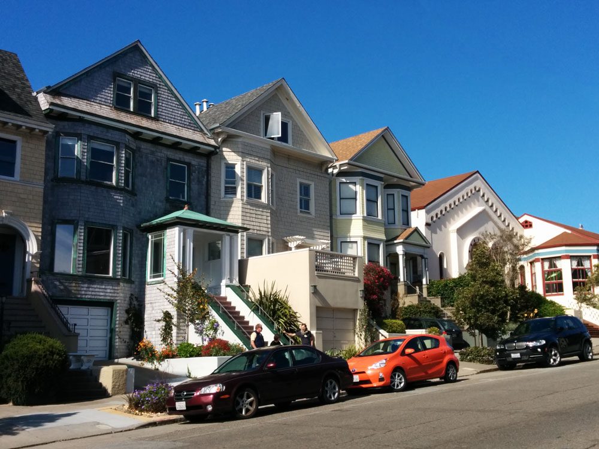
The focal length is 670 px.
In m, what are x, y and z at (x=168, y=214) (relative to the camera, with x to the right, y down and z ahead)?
(-4.95, -0.37, 25.39)

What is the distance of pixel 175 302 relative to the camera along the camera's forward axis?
22812 millimetres

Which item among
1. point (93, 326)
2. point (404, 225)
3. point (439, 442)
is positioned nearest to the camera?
point (439, 442)

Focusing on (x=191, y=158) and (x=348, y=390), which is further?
(x=191, y=158)

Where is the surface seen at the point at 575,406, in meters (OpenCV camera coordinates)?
(5.02, 3.30, 12.26)

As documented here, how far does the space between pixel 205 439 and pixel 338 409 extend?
3790 millimetres

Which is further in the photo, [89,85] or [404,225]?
[404,225]

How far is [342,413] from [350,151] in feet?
69.9

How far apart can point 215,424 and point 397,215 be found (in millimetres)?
23394

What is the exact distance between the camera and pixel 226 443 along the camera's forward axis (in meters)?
10.4

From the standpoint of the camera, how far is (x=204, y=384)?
13.4 metres

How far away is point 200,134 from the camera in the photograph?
2677 centimetres

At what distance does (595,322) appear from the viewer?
37.1m

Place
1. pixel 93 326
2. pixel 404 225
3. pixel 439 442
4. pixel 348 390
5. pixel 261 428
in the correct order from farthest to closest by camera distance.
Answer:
pixel 404 225
pixel 93 326
pixel 348 390
pixel 261 428
pixel 439 442

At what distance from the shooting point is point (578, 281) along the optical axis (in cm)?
4091

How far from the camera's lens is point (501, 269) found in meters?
26.5

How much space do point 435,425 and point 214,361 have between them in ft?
31.3

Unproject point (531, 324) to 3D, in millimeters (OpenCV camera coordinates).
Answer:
(7794, 3358, 22719)

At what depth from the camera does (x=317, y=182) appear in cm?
3106

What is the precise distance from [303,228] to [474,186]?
52.1 ft

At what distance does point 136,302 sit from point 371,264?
36.3 feet

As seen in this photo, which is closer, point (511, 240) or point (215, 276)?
point (215, 276)

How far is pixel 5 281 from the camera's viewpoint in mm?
21594
